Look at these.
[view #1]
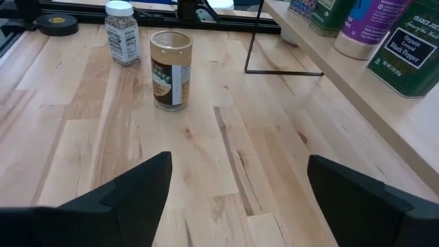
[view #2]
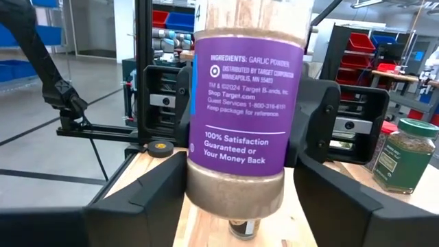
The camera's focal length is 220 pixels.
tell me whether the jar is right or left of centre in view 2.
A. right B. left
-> A
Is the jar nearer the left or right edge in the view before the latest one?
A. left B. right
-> A
